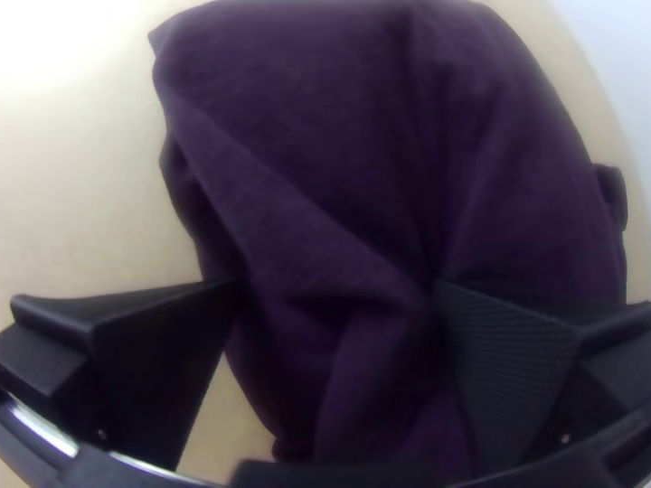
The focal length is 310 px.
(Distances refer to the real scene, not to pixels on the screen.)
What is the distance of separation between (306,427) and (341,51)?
0.410 feet

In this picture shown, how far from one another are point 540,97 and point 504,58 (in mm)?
22

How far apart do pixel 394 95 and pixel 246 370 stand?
0.338 feet

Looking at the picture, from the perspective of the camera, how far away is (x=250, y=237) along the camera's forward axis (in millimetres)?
84

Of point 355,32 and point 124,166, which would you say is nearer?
point 355,32

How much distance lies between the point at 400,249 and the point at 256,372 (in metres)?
0.062

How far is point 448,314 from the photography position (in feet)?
0.289

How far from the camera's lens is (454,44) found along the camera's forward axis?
92 mm

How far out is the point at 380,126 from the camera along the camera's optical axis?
88 millimetres

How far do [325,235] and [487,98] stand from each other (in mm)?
75

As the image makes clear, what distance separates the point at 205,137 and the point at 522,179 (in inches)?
4.12

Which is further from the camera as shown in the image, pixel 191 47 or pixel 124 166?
pixel 124 166

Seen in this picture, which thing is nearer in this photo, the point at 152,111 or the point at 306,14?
the point at 306,14

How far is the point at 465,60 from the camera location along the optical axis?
0.298ft

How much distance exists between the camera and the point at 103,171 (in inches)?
4.11

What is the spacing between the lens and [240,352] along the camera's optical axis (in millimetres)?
97

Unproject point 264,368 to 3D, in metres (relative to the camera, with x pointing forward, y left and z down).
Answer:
(0.095, 0.020, 0.041)

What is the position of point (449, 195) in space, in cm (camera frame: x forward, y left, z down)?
(9.4, -4.0, -1.5)

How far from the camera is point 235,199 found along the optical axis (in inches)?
3.32

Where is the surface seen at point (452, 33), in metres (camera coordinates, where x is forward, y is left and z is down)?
(0.092, -0.049, -0.080)

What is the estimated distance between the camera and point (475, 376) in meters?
0.073
